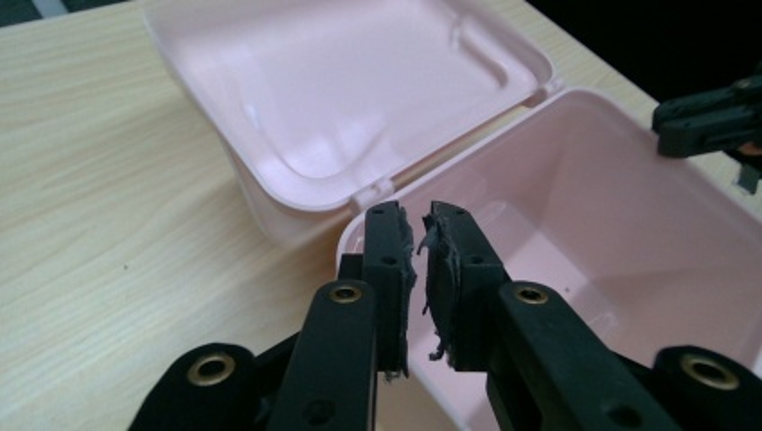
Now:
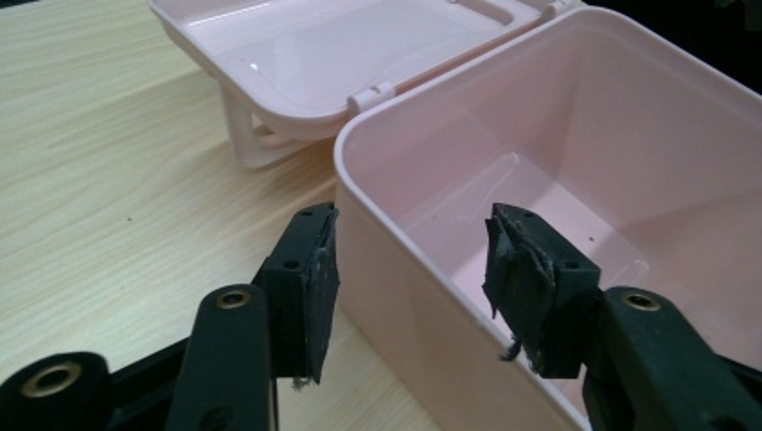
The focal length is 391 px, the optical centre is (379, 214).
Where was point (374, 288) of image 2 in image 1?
hidden
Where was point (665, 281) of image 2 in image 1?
[633, 333]
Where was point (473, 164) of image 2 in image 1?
hidden
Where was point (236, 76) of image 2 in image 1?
[241, 160]
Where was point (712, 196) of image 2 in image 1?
[678, 267]
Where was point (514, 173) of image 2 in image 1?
[499, 221]
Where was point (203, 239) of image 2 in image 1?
[199, 289]
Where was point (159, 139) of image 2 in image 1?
[154, 180]
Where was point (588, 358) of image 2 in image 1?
on the gripper
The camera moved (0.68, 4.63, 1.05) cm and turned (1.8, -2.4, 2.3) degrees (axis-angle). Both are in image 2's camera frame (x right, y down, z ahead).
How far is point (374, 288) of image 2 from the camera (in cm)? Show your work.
Same point in image 1: hidden, so can't triangulate
Estimated depth ≈ 17.5 cm
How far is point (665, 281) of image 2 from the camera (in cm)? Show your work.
Same point in image 1: (633, 333)
Lens distortion: small
With the camera's turn undone = (633, 333) rotated by (-1.8, 2.4, -2.3) degrees = (665, 339)
Disparity in y = 339 − 281 = 58 px
Pixels from centre = 339 − 214 = 125 px
Depth = (focal length × move down − pixels from centre × move ahead) / disparity = (391 × 4.63 − 125 × 1.05) / 58 = (1810.33 − 131.25) / 58 = 1679.08 / 58 = 28.9 cm
